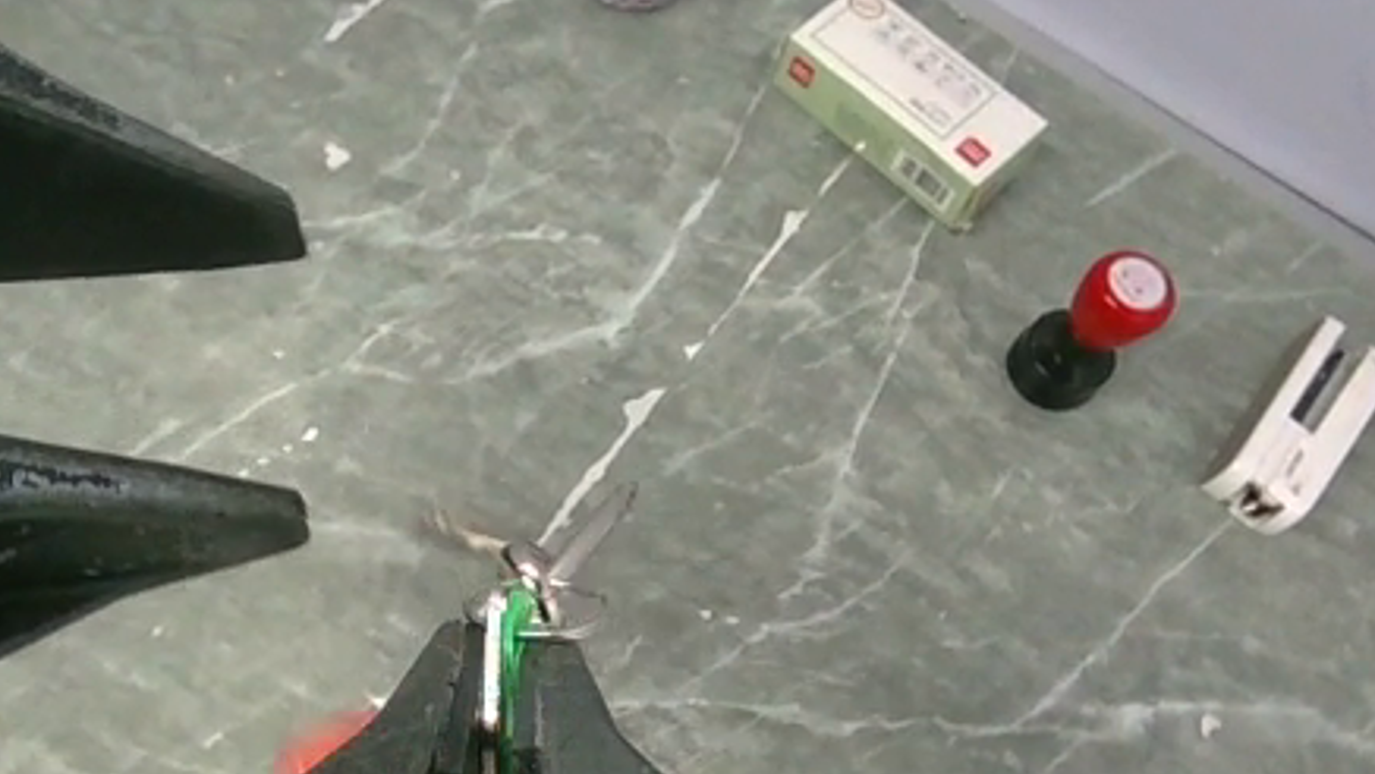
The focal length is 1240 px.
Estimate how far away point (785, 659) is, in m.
0.49
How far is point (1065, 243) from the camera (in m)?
0.57
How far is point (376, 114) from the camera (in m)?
0.56
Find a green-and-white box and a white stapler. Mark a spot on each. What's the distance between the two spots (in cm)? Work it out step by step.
Green-and-white box: pixel (863, 67), depth ≈ 55.2 cm
White stapler: pixel (1282, 460), depth ≈ 51.1 cm
Offset in the image plane ≈ 24.2 cm
Depth offset = 55.2 - 51.1 = 4.1 cm
Distance = √(offset in the image plane² + depth offset²) = √(24.2² + 4.1²) = 24.5 cm
